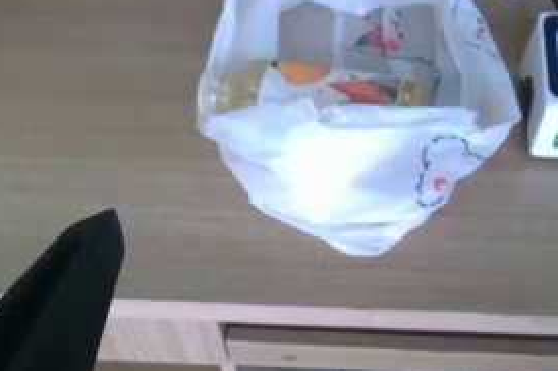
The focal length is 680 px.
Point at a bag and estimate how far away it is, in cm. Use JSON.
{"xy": [347, 166], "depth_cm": 45.1}
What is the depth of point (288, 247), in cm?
51.7
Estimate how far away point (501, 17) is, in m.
0.670
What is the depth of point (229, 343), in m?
0.585
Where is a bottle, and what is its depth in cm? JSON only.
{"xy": [269, 80], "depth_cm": 53.2}
